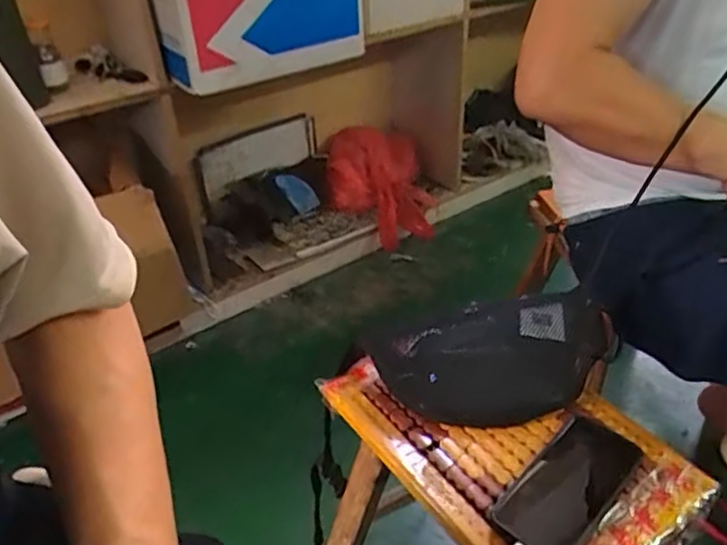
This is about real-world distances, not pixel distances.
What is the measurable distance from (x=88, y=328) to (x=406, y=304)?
1264 mm

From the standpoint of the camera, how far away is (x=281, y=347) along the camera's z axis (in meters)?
1.508

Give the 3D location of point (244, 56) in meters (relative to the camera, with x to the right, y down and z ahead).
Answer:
(-0.217, -0.394, 1.134)

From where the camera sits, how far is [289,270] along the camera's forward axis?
1.632 meters

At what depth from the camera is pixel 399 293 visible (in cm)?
162.9

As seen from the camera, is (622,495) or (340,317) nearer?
(622,495)

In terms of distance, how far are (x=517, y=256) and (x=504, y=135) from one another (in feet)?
1.608

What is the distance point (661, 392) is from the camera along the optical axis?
1309mm

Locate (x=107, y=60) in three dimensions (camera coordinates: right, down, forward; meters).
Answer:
(-0.515, -0.426, 1.252)

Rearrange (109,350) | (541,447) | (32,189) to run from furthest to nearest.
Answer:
1. (541,447)
2. (109,350)
3. (32,189)

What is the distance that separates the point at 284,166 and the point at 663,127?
1209 mm

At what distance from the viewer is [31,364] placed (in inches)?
14.67

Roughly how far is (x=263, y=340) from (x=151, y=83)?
637 millimetres

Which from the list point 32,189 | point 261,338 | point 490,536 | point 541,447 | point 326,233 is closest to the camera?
point 32,189

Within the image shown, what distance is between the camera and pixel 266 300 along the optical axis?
61.55 inches

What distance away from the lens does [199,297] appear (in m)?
1.460

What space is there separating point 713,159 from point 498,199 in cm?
119.0

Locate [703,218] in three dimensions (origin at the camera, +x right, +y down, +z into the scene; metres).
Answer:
(0.425, -0.067, 0.778)

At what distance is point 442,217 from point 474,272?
11.77 inches

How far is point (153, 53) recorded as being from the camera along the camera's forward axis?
1169 millimetres

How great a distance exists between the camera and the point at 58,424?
35.7 centimetres

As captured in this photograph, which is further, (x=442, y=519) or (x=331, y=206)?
(x=331, y=206)

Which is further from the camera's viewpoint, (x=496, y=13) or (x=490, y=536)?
(x=496, y=13)
